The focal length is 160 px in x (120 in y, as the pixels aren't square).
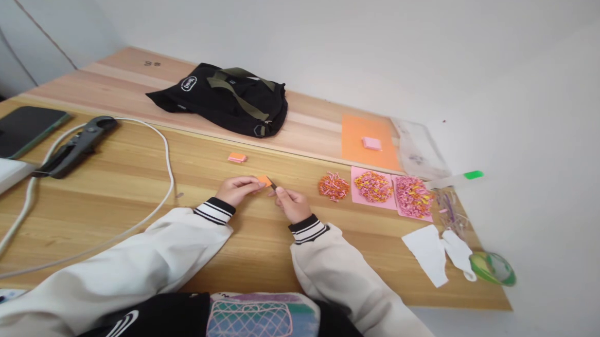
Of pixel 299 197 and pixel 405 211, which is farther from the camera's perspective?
pixel 405 211

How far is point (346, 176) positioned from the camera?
44.9 cm

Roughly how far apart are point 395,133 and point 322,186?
1.499ft

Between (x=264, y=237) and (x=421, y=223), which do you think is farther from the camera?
(x=421, y=223)

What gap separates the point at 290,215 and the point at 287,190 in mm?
60

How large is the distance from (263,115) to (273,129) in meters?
0.063

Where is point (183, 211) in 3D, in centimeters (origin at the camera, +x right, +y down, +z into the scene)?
(-17.9, 8.8, 24.7)

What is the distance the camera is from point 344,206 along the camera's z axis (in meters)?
0.396

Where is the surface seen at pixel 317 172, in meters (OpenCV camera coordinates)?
(0.046, 0.016, 0.434)

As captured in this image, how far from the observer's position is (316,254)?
0.263 meters

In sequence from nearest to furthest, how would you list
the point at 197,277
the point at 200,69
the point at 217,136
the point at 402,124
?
the point at 197,277 → the point at 217,136 → the point at 200,69 → the point at 402,124

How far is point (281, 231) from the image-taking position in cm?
32.5

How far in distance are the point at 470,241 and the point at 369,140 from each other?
45.8 cm

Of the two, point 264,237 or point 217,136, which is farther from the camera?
point 217,136

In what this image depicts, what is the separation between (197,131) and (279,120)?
22.3 cm

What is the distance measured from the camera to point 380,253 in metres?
0.352

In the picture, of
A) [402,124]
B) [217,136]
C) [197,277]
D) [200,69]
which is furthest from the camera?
[402,124]

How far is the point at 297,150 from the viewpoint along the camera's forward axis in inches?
18.14

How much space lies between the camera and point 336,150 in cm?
50.6

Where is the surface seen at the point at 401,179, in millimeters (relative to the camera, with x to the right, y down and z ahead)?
(301, 45, 482)

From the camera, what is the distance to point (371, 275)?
0.269 meters

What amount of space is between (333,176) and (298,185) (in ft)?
0.337

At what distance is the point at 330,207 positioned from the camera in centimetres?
38.4
